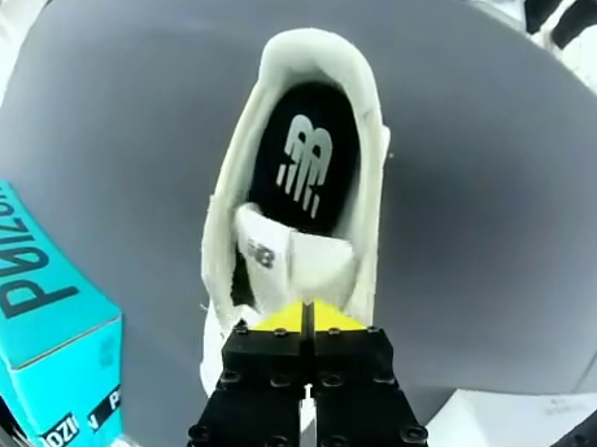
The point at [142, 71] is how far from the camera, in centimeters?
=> 21.7
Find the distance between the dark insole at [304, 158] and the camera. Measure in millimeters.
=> 163
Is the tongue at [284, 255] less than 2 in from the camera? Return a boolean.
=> False
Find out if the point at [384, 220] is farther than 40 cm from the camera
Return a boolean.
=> False
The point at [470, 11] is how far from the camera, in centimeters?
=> 16.6
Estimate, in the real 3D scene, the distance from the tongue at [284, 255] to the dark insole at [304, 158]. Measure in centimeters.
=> 7.3
